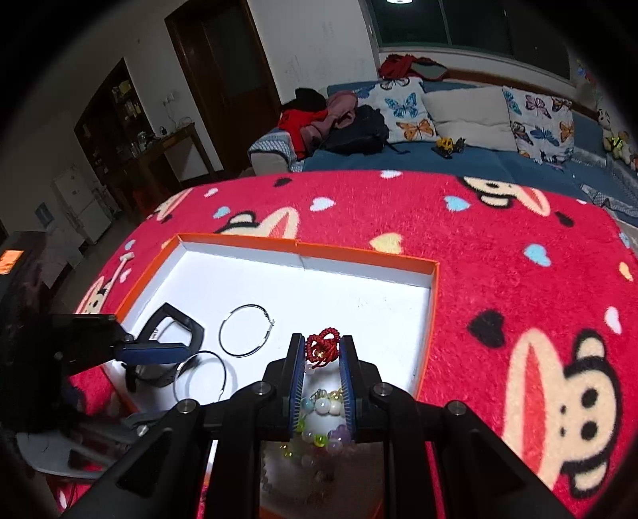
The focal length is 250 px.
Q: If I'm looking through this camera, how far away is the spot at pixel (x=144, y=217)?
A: 227.8 cm
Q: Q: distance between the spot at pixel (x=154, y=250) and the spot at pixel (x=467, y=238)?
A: 44.6 cm
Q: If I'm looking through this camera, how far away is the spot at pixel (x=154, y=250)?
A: 34.4 cm
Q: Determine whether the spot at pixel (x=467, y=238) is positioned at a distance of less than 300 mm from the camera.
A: yes
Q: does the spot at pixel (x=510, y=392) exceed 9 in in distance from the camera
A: no
